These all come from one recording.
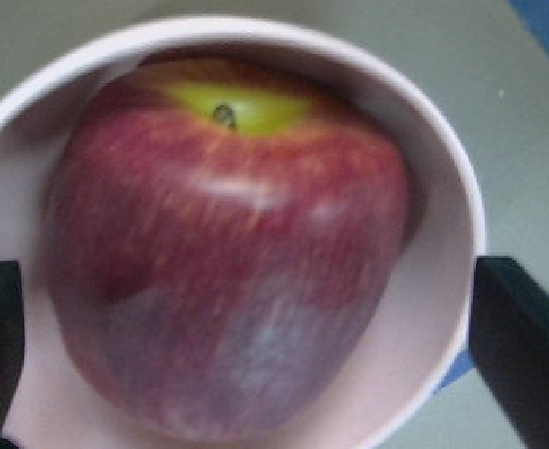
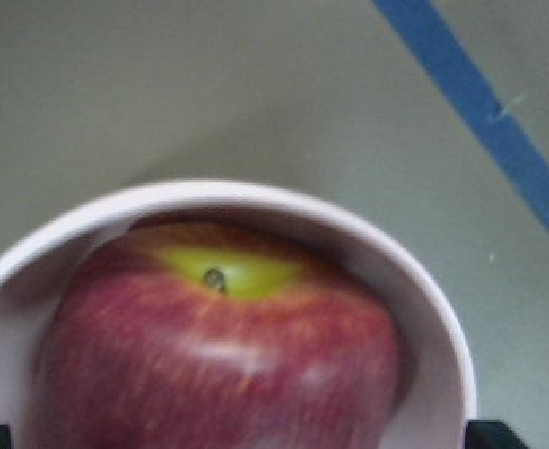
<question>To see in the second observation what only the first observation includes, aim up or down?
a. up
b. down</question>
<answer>b</answer>
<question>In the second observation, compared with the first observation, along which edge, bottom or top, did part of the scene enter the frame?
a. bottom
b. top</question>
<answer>b</answer>
